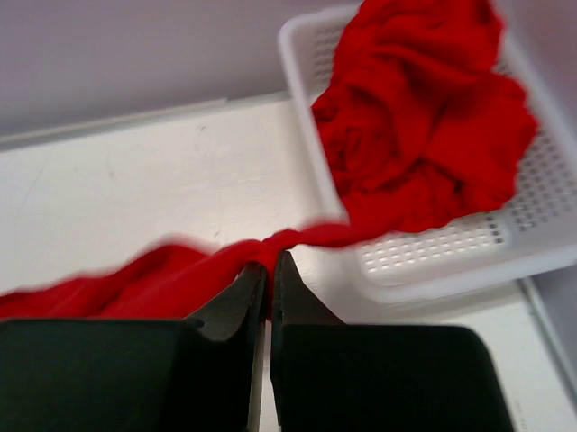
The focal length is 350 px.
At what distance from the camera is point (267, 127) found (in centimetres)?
48.0

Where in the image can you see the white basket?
(451, 265)

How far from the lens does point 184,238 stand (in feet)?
1.39

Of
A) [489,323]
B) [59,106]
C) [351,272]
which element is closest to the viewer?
[351,272]

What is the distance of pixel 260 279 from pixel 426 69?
1.083 ft

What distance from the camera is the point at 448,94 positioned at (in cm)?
36.4

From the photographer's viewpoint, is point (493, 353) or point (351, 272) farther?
point (493, 353)

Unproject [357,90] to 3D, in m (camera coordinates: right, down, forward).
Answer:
(0.073, -0.140, 0.376)

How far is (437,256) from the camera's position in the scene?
41.3cm

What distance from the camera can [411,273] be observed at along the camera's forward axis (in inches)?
15.86

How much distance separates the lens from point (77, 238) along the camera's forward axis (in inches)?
16.60

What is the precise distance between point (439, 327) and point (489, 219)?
46.2 cm

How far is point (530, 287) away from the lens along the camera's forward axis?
41.0cm

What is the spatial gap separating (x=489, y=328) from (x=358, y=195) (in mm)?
205

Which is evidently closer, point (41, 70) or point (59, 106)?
point (41, 70)

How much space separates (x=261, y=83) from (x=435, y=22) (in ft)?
0.78

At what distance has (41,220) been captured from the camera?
0.43 m

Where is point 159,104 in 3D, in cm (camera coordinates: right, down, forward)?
(-18.1, -16.3, 49.0)
